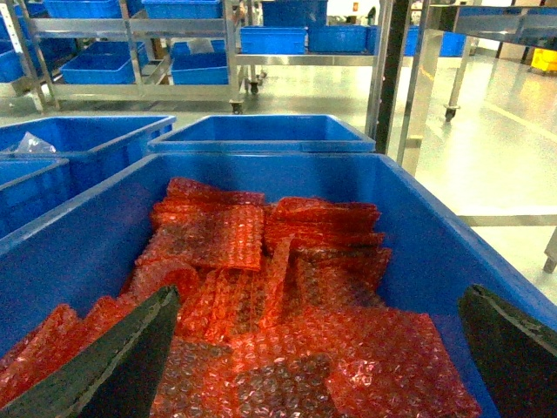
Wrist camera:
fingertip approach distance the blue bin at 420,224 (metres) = 0.21
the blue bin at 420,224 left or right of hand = right
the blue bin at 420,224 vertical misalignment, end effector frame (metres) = 0.10 down
